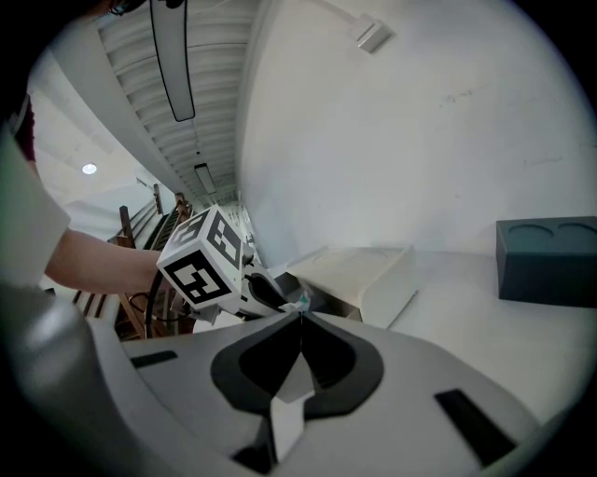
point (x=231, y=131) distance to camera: 158.5 cm
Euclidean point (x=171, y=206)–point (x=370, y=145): 504.4 cm
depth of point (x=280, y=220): 119.1 cm
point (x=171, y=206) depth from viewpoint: 326.7 cm
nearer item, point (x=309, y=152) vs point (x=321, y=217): Point (x=309, y=152)
